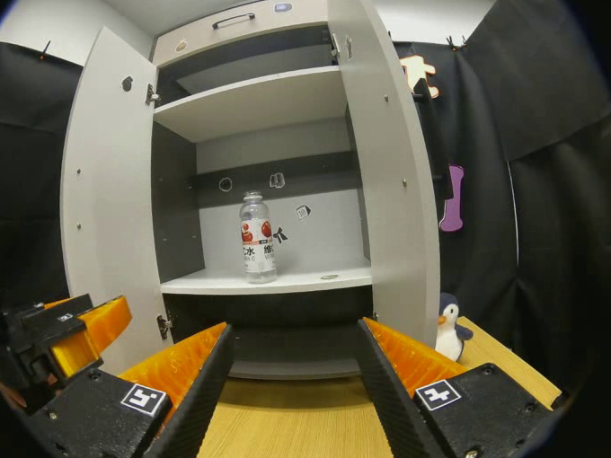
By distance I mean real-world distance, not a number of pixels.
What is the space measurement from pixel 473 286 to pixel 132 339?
3.826 feet

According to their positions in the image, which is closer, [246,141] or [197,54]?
[197,54]

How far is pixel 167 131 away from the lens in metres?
0.643

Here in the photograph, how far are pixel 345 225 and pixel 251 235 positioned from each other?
312 mm

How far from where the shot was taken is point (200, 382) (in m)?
0.086

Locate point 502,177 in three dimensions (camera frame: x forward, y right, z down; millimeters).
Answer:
(872, 834, -245)

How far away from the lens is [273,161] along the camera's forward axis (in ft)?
2.590

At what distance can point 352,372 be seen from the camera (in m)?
0.439

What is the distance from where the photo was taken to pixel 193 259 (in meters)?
0.765

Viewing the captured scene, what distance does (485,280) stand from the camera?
3.015ft

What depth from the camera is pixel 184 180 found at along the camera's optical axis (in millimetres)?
746

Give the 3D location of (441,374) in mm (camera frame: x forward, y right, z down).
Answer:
(83, 57, 67)

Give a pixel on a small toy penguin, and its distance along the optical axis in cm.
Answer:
[451, 327], 49.6 cm

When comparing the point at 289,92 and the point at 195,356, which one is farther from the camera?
the point at 289,92

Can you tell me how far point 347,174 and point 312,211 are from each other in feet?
0.513

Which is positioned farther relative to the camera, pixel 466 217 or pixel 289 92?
pixel 466 217

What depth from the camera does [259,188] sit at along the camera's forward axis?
31.60 inches

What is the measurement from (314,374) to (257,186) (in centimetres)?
60.4
